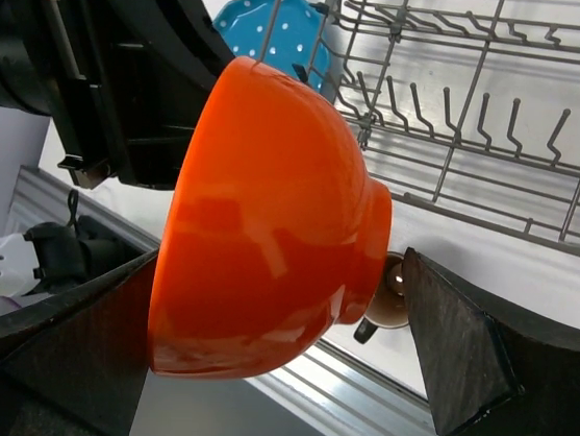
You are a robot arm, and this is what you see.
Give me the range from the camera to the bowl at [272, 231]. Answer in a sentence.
From the look of it, the bowl at [272, 231] is 100 millimeters from the camera.

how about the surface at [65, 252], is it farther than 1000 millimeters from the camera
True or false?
False

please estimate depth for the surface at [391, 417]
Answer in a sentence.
The photo places the surface at [391, 417] at a depth of 446 millimeters.

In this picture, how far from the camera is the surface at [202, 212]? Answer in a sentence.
The surface at [202, 212] is at a depth of 95 millimeters.

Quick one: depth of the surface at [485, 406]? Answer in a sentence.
The distance between the lens and the surface at [485, 406] is 81 millimeters.

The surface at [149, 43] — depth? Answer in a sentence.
From the look of it, the surface at [149, 43] is 154 millimeters from the camera.

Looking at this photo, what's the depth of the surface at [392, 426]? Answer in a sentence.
The z-distance from the camera to the surface at [392, 426] is 445 millimeters.

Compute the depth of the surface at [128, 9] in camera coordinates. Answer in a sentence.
From the look of it, the surface at [128, 9] is 147 millimeters from the camera.

